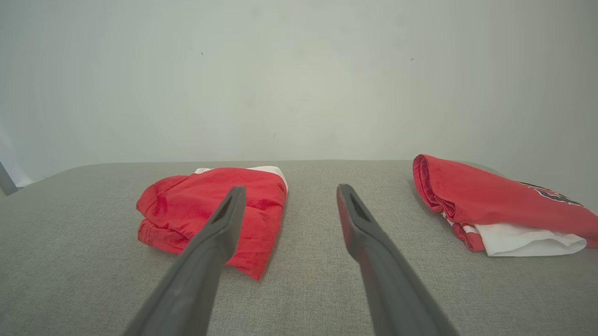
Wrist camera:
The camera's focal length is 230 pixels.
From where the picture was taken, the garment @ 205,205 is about 25.7 cm away.
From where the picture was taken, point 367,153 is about 68.5 cm away.
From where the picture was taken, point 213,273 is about 7.0 cm away.
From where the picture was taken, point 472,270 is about 22.8 cm away.
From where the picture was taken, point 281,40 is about 59.7 cm away.
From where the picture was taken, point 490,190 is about 29.1 cm away.
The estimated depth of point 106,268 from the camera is 24.9 cm.
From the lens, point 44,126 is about 81.5 cm away.
